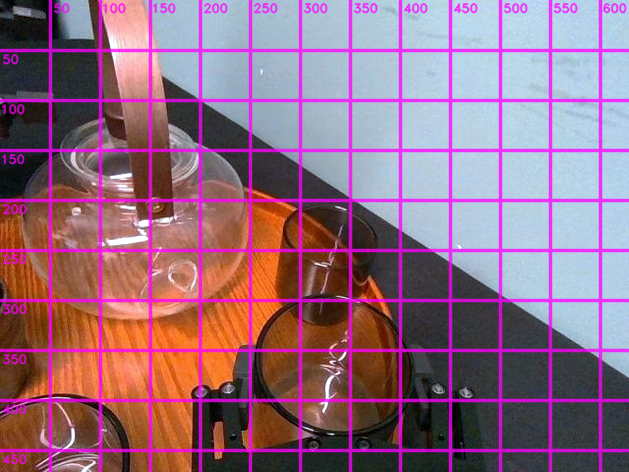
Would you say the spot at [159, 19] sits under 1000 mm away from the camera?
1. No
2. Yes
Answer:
2. Yes
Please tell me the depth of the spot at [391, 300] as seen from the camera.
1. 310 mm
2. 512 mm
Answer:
1. 310 mm
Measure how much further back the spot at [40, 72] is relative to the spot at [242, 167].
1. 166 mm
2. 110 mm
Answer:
2. 110 mm
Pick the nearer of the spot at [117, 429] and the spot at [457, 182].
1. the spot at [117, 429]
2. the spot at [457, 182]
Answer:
1. the spot at [117, 429]
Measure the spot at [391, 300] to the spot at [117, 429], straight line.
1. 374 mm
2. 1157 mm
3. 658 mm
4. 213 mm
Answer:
4. 213 mm
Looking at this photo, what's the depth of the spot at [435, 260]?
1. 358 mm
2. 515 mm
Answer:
1. 358 mm
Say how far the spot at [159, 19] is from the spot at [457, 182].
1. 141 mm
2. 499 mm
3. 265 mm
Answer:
2. 499 mm
